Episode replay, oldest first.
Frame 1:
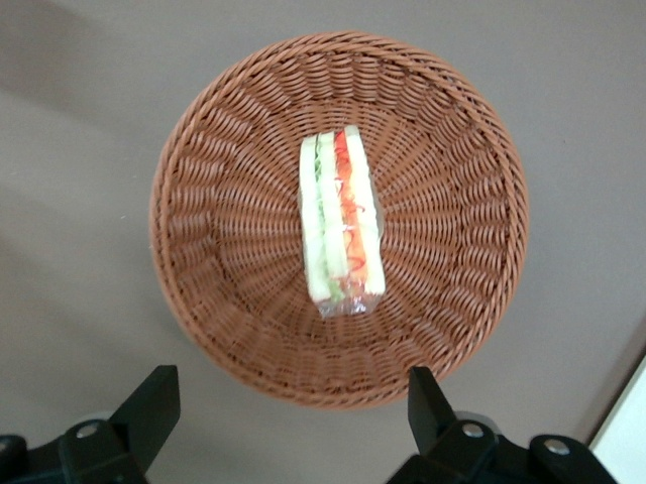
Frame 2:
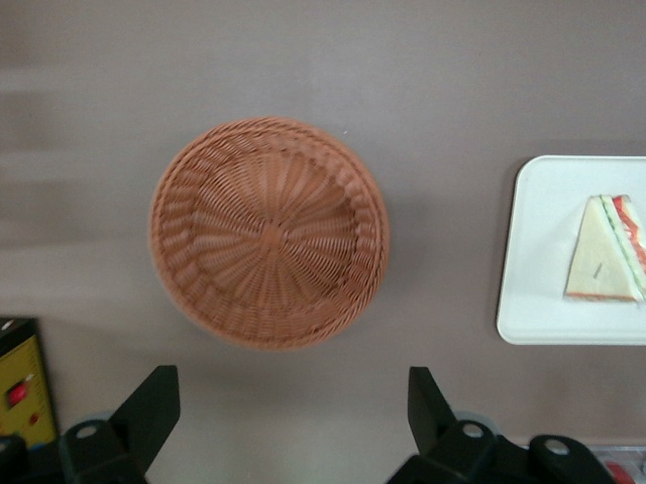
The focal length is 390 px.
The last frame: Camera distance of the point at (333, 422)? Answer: Approx. 60.9 centimeters
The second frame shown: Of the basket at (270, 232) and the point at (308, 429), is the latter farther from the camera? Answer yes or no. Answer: Yes
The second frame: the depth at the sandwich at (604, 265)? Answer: Approx. 53.6 centimeters
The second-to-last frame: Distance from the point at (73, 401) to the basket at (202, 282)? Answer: Approx. 18.9 centimeters
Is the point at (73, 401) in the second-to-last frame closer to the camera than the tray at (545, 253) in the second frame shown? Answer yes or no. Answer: Yes
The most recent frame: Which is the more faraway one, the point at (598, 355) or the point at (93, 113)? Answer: The point at (598, 355)
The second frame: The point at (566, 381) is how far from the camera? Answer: Approx. 58.7 centimeters
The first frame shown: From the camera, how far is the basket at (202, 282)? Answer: Approx. 32.9 centimeters
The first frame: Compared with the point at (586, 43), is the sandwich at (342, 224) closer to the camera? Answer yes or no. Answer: Yes
